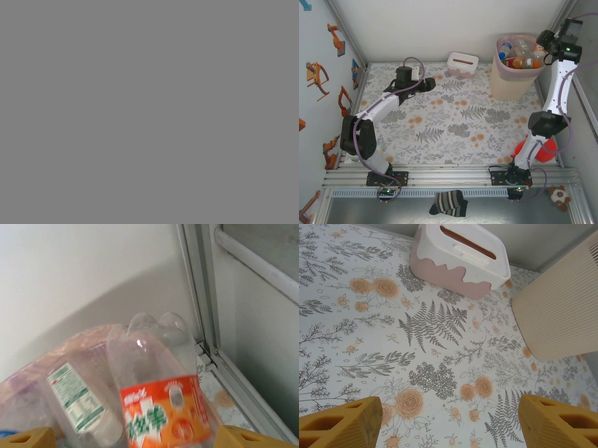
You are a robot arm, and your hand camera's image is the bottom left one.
Fingertips: closer than 30 millimeters to the orange label seen at 165,418? -> no
